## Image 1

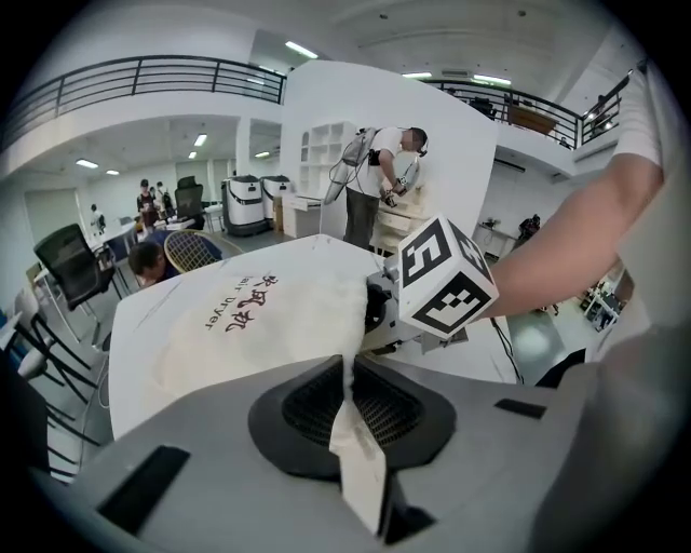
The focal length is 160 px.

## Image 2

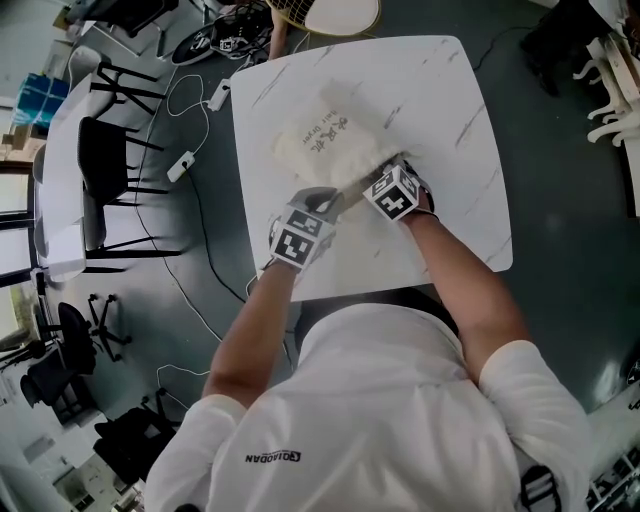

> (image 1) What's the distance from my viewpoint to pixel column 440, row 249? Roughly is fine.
about 109 mm
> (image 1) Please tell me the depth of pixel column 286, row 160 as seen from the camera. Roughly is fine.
about 2999 mm
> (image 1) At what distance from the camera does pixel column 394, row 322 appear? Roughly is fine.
about 164 mm
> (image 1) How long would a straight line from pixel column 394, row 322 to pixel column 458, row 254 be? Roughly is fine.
about 97 mm
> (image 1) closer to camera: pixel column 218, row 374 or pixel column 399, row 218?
pixel column 218, row 374
